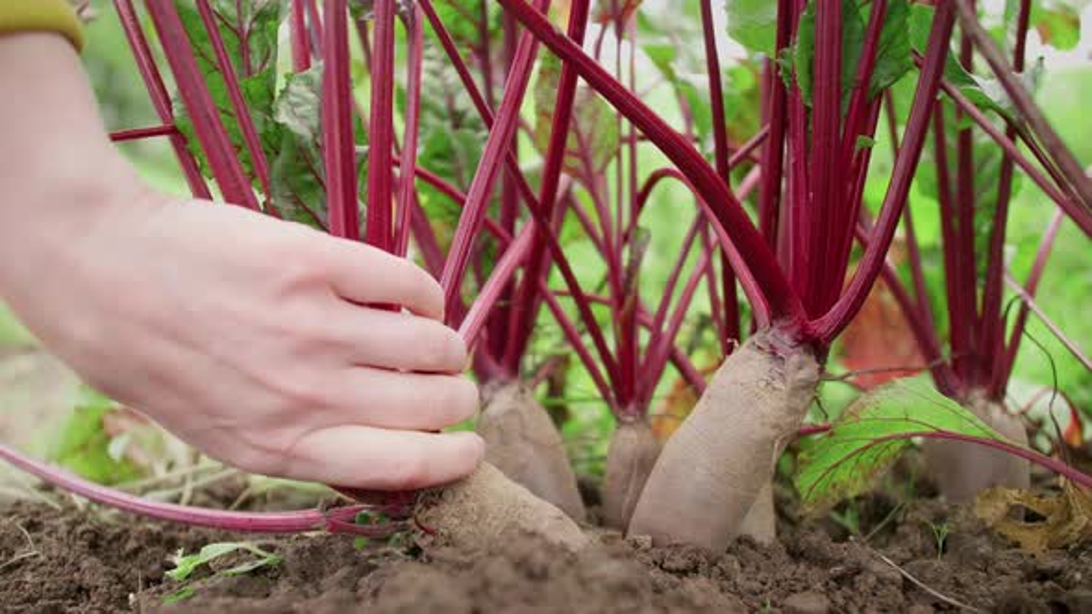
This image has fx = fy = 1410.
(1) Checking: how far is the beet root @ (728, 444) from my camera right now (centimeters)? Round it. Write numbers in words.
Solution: fifty-five centimetres
